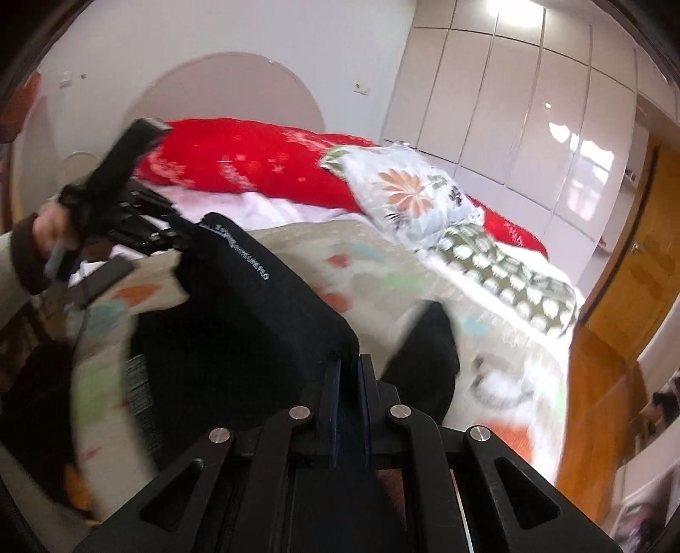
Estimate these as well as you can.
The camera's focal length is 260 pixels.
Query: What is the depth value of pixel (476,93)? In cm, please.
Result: 148.9 cm
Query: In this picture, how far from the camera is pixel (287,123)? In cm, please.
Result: 156.9 cm
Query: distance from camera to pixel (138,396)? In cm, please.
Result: 20.9 cm
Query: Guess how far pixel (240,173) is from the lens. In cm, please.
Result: 71.7 cm
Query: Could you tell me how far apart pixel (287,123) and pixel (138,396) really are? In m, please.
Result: 1.917 m
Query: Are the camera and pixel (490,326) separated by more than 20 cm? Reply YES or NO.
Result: YES
